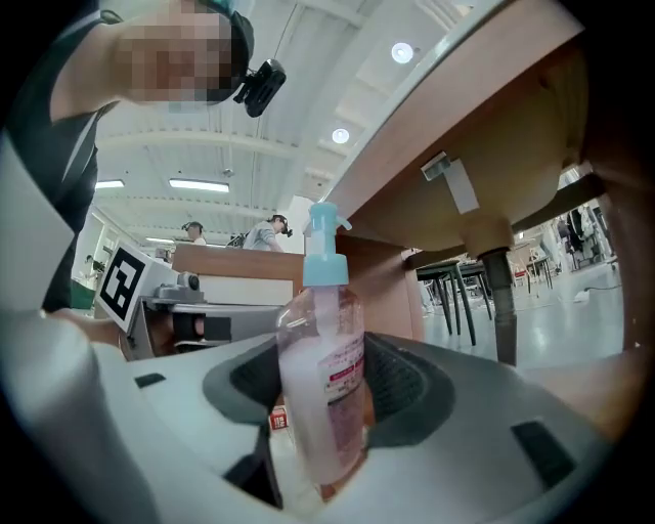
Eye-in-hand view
Question: Is the gap between the camera and point (401, 290) smaller than 20 cm?
Answer: no

Question: Is point (421, 255) or point (268, 123) the nearer one?
Answer: point (421, 255)

Question: Of point (319, 206) and point (247, 129), is the latter farther from the camera?
Answer: yes

Question: distance camera point (359, 351)
Answer: about 8 cm

Question: Point (321, 364) — depth?
Answer: about 7 cm

